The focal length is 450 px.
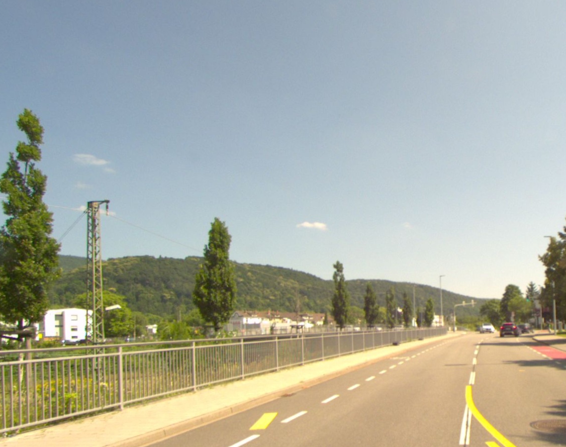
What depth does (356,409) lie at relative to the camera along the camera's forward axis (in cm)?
887

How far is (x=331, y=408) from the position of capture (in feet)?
30.4

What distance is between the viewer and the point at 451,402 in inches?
329

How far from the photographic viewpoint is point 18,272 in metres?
10.5

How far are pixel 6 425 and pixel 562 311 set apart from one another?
159ft

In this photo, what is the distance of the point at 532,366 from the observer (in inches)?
554

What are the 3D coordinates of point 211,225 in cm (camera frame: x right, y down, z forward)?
(-228, 19, 1766)

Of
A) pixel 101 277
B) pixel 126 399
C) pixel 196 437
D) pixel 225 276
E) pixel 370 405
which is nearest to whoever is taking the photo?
pixel 196 437

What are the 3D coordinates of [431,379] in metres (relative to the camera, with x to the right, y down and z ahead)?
(4.30, 4.48, 12.32)

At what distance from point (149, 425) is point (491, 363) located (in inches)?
505

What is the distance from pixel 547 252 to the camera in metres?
30.8

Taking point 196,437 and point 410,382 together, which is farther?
point 410,382

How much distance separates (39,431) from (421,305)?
51291 millimetres

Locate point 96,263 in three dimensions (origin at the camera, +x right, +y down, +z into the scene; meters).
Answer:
(-10.38, 2.74, 30.96)

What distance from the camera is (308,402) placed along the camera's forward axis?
10199mm

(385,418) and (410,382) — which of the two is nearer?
(385,418)

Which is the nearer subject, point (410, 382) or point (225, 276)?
point (410, 382)

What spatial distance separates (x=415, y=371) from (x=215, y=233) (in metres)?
8.70

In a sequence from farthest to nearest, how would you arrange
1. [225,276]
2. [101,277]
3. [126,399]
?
[101,277] → [225,276] → [126,399]

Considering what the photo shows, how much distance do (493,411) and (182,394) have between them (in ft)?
24.8

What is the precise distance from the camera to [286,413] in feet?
29.8

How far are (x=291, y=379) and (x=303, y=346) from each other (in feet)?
13.4

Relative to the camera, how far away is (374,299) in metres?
35.8
